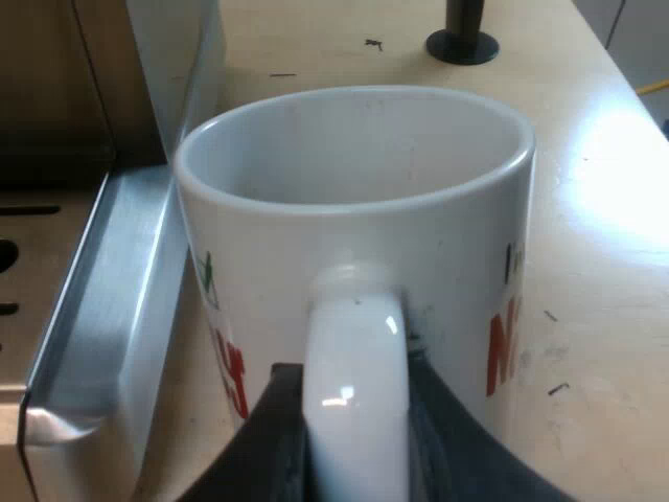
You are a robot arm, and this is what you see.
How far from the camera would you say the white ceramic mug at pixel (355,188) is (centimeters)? 19 cm
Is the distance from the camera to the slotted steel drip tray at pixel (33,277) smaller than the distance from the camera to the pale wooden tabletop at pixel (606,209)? Yes
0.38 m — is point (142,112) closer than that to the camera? Yes
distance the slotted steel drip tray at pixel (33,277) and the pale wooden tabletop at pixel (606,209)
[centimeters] 27 cm
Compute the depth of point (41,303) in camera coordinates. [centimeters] 21 cm
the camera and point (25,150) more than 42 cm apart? No
